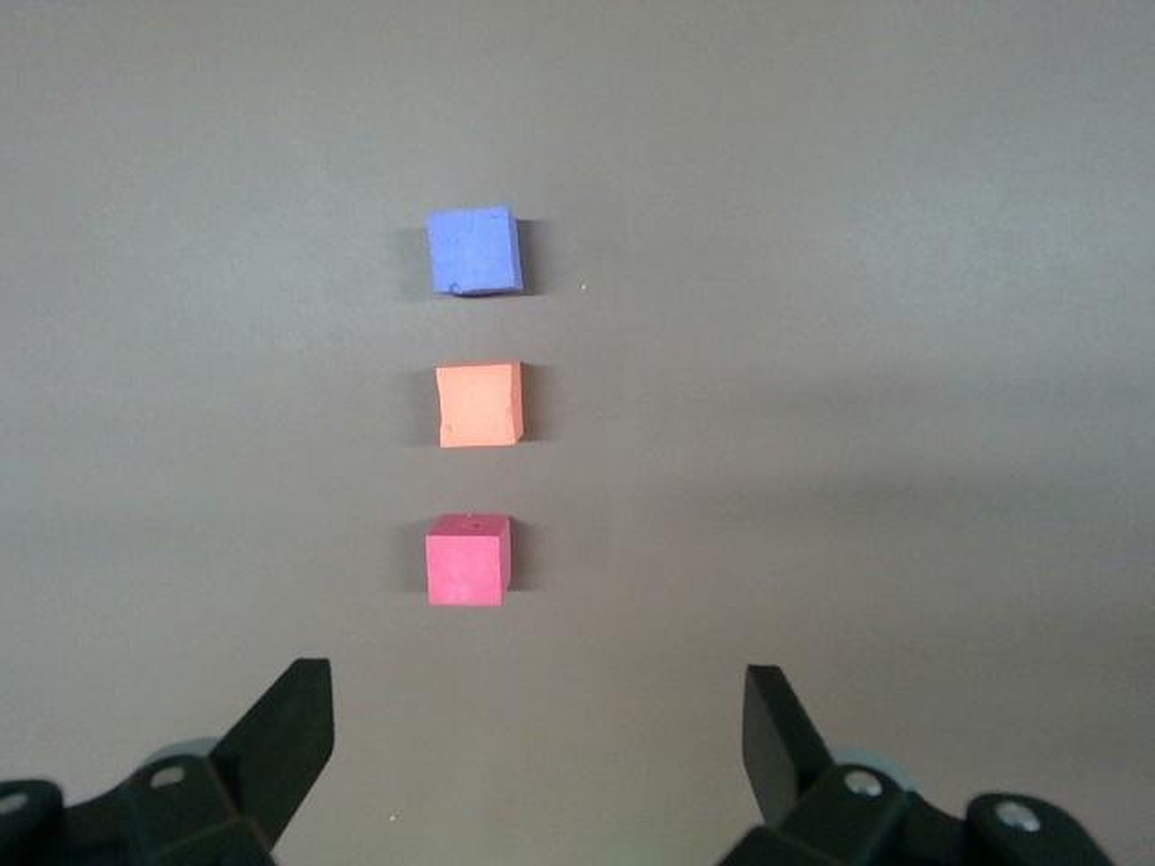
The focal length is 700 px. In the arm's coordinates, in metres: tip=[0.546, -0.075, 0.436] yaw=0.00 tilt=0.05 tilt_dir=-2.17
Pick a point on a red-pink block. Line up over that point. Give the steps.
Red-pink block: pixel (466, 545)
Going straight down, the gripper lands at: (584, 448)
Gap right in the image ≈ -0.094 m
Gap up in the image ≈ -0.068 m
Image right, in the arm's axes = (cos(yaw), sin(yaw)) = (cos(0.00), sin(0.00)) = (1.000, 0.000)
Image up, in the arm's axes = (-sin(yaw), cos(yaw)) = (0.000, 1.000)
Move = gap right × image right + gap up × image up = -0.094 × (1.000, 0.000) + (-0.068) × (0.000, 1.000) = (-0.094, -0.068) m
Target = tip + move = (0.546, -0.075) + (-0.094, -0.068) = (0.452, -0.143) m
Distance to move = √((-0.094)² + (-0.068)²) = 0.116 m
Lined up before moving (within 0.02 m)? 0.116 ≥ 0.02, so no
